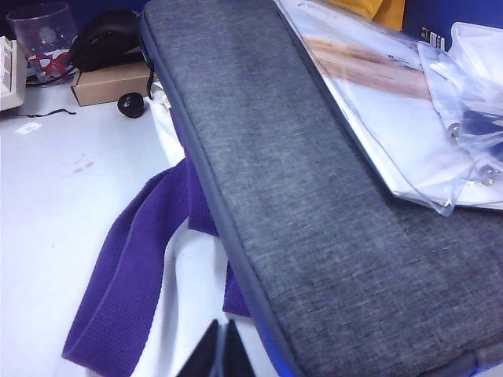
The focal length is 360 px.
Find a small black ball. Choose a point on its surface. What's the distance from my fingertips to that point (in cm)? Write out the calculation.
Where the fingertips would meet: at (222, 326), depth: about 9.6 cm
Small black ball: at (130, 104), depth: about 41.1 cm
Forward = object depth - fingertip depth = 41.1 - 9.6 = 31.5 cm
Right of the fingertips: about -13.6 cm
Down from the fingertips: about -13.3 cm
Distance = sqrt(forward^2 + right^2 + down^2) = sqrt(31.5^2 + (-13.6)^2 + (-13.3)^2) = 36.8 cm
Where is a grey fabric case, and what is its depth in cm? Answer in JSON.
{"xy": [364, 284], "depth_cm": 14.4}
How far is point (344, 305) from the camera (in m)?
0.138
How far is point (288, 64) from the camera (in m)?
0.281
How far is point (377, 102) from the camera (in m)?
0.223
